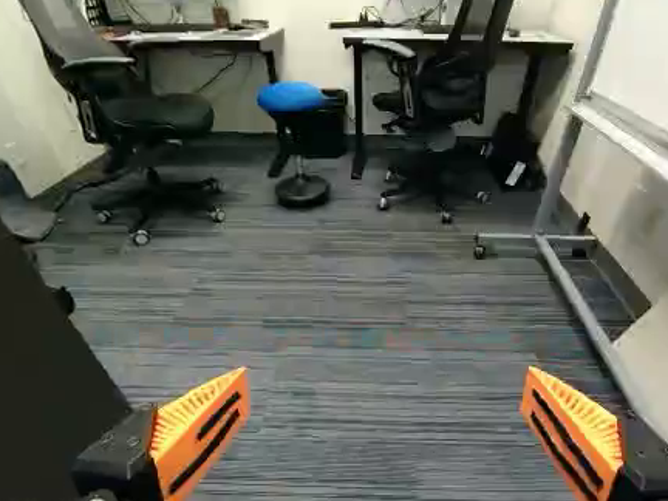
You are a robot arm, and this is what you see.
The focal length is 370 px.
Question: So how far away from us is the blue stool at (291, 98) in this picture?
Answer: Roughly 1.82 metres

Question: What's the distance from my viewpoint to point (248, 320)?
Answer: Roughly 1.42 metres

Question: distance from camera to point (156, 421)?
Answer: Roughly 0.14 metres

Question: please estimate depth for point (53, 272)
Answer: Roughly 1.73 metres

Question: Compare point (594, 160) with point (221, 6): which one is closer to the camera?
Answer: Point (594, 160)

